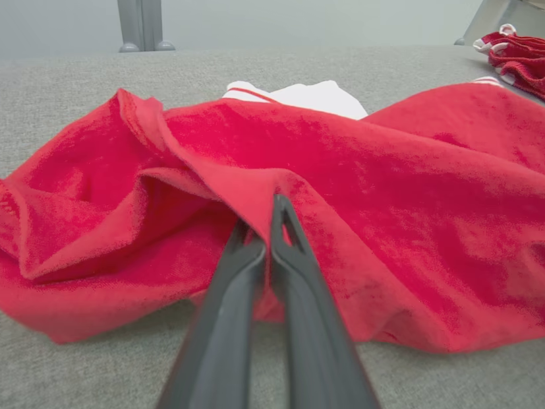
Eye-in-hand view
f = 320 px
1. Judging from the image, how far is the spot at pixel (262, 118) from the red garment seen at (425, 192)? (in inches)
3.4
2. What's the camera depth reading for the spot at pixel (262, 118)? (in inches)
6.4
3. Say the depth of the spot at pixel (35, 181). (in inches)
5.8
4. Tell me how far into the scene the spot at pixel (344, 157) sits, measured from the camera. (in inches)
6.2
